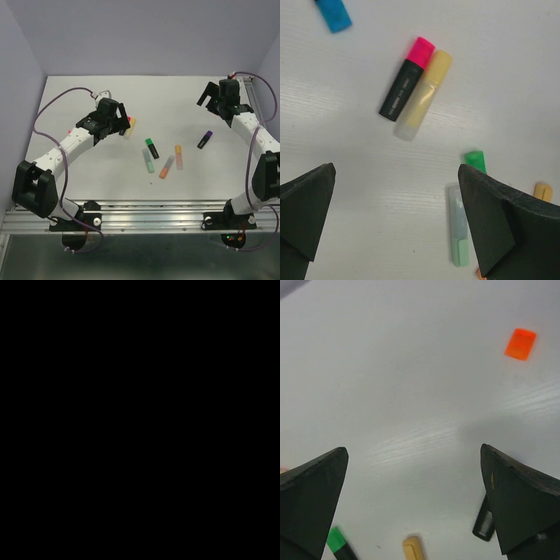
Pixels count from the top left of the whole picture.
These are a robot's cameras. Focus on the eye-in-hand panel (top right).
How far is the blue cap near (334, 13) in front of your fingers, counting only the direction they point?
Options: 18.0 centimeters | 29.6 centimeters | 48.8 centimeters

18.0 centimeters

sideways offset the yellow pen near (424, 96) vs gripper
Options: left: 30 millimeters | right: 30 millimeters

right: 30 millimeters

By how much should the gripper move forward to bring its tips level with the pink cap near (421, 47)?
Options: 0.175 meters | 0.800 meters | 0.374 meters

0.175 meters

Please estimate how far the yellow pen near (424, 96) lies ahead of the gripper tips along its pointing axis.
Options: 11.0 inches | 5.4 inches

5.4 inches

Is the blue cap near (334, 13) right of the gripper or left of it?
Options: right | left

left

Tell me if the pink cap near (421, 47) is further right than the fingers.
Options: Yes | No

Yes

